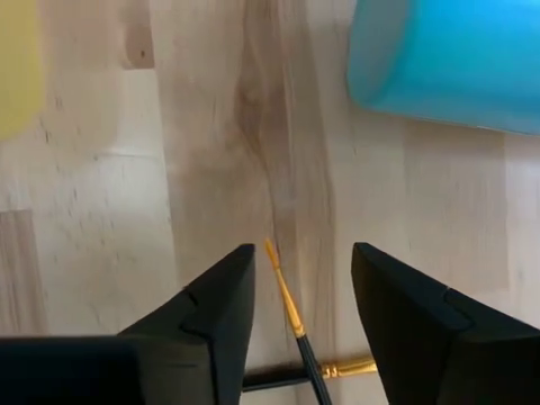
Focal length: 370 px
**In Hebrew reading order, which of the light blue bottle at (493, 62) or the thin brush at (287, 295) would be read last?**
The thin brush

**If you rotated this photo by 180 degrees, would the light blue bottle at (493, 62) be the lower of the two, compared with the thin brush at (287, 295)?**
Yes

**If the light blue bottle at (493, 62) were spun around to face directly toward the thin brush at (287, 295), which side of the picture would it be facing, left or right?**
Left

